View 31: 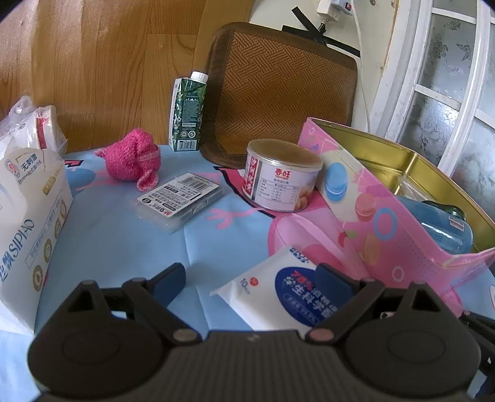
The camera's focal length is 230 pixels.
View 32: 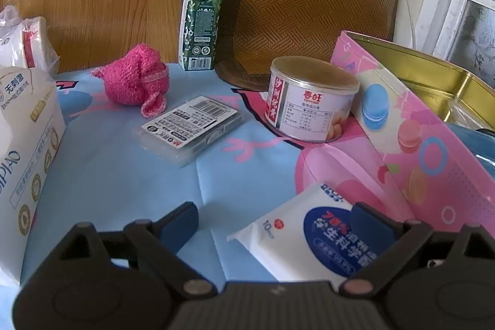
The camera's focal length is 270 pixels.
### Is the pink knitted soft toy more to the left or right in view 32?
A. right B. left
B.

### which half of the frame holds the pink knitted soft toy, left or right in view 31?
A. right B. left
B.

